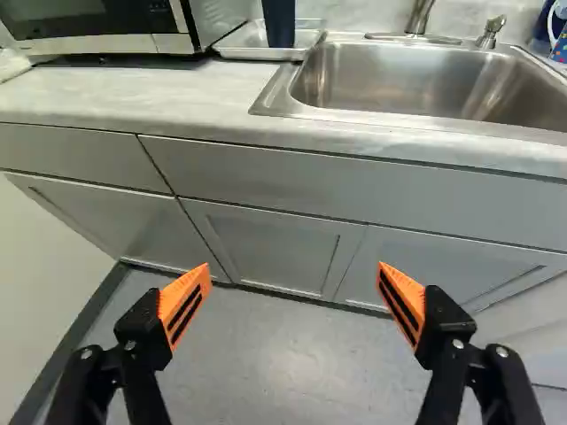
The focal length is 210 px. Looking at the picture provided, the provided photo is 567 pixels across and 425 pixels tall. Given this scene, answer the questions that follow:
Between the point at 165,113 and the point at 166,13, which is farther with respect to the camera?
the point at 166,13

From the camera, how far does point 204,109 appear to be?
35.7 centimetres

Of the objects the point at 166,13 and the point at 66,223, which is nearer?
the point at 166,13

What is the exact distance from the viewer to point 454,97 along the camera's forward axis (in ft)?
1.964

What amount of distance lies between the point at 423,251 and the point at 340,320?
0.564 m

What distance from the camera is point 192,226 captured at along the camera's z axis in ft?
2.005

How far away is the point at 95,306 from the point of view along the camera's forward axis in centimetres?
92.3

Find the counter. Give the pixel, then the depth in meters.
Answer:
[177, 93], 0.397 meters

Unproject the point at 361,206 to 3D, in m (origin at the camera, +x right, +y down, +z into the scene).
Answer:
(0.137, -0.026, 0.411)

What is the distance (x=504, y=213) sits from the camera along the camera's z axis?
35.7 cm

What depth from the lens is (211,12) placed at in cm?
46.0

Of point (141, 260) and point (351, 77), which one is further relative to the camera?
point (141, 260)

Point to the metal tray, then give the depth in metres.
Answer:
(257,54), 0.474 metres

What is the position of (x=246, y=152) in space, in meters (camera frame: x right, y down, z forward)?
(-0.075, -0.114, 0.359)

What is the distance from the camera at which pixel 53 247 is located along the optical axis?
0.748 meters

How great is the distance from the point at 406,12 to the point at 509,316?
0.916 meters

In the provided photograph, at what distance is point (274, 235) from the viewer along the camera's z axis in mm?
566

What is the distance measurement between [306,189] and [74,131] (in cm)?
46.0

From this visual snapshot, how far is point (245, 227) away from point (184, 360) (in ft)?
2.199
